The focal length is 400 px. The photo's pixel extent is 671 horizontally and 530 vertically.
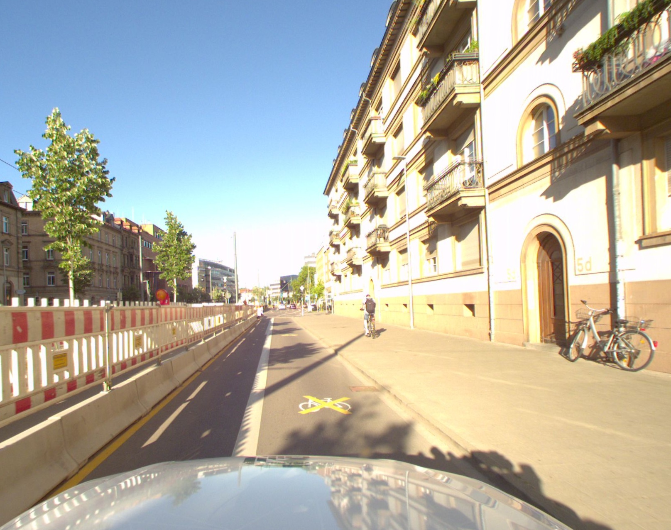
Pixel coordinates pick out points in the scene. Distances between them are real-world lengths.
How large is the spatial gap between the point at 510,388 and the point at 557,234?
17.0 feet

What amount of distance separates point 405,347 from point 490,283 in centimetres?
328

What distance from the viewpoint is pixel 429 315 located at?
1849 cm

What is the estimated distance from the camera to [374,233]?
2473cm

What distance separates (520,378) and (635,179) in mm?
4184

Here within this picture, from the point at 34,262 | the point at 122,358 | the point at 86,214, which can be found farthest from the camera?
the point at 34,262

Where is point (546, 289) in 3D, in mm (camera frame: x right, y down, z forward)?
(5277, 691, 11347)

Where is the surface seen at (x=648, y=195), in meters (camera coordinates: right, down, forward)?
(5.35, -1.14, 8.19)

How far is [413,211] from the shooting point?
20.2 metres

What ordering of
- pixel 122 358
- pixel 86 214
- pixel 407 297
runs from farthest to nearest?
pixel 407 297
pixel 86 214
pixel 122 358

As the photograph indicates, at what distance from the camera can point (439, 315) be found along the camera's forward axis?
17332 mm

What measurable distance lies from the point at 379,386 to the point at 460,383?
137 centimetres

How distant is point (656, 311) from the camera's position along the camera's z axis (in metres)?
7.94

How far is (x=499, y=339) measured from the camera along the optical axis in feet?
41.8

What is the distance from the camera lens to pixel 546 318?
11.3 metres

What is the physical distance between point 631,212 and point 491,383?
4.19 metres

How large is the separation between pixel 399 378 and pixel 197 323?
17.8ft

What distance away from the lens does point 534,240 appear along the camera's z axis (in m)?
11.5

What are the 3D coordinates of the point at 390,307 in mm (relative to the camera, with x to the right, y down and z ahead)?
(3088, 2562, 24551)

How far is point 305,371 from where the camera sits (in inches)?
363

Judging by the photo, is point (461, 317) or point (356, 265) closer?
point (461, 317)

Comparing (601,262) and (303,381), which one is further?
(601,262)

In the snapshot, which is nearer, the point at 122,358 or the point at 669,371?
the point at 122,358
